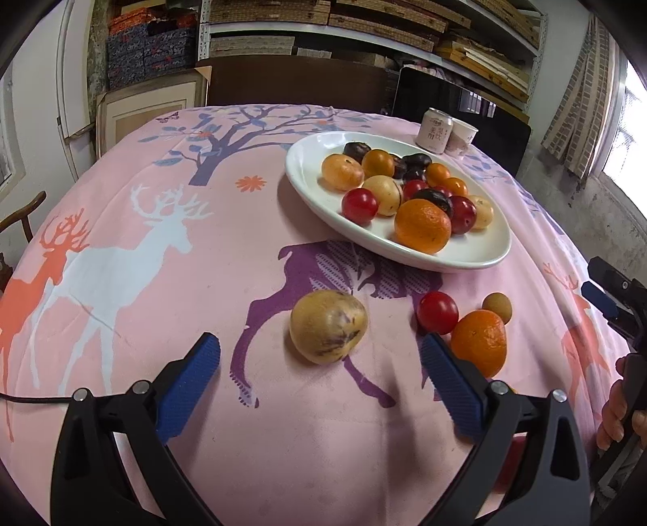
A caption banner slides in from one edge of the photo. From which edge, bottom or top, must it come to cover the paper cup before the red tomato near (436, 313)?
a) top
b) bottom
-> a)
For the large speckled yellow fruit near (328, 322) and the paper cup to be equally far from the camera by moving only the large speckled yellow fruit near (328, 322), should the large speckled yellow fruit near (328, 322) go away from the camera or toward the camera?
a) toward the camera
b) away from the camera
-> b)
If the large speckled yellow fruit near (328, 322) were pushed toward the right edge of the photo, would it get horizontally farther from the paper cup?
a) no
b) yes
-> a)
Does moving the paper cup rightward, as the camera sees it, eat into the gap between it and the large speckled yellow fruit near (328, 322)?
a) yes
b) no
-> b)
